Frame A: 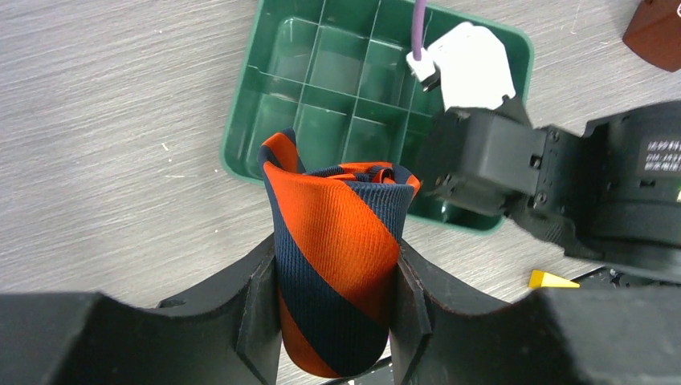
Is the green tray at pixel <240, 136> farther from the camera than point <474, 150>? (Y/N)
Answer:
Y
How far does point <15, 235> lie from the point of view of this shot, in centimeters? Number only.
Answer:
39.4
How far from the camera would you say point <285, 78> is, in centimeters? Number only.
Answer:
40.5
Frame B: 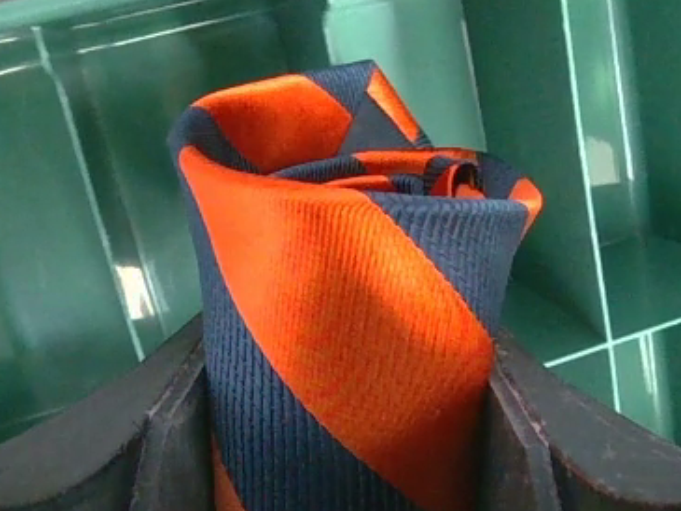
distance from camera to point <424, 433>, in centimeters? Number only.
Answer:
11.0
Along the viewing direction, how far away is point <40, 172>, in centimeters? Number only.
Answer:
23.9
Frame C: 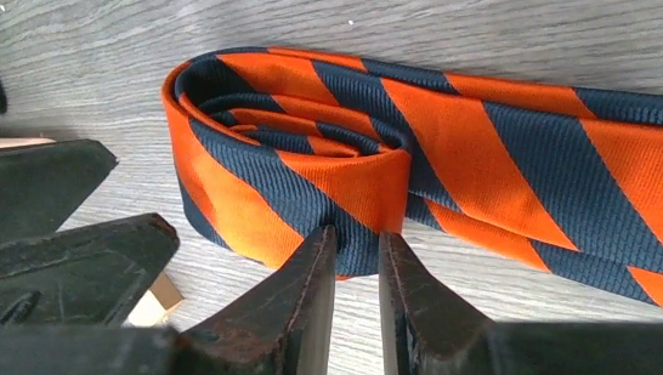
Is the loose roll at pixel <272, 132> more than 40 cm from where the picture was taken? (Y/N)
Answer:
N
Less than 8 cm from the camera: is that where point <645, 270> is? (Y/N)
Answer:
N
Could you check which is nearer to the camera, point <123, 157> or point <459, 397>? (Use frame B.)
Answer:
point <459, 397>
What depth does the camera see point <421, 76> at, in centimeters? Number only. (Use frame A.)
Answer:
27.6
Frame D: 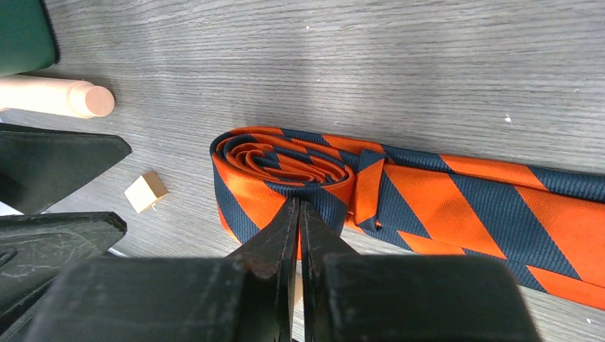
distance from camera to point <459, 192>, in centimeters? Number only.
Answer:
13.8
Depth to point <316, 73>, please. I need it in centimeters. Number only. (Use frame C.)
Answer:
15.8
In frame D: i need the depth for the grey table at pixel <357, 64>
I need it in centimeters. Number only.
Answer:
14.7
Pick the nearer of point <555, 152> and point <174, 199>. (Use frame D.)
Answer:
point <555, 152>
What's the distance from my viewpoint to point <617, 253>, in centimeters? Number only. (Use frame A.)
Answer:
17.4
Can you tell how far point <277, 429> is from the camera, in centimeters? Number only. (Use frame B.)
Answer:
11.0
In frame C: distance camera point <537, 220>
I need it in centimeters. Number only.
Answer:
13.0
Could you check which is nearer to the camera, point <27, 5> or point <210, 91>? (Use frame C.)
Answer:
point <210, 91>
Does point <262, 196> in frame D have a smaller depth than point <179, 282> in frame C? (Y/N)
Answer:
Y
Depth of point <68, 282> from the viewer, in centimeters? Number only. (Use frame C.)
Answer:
13.2
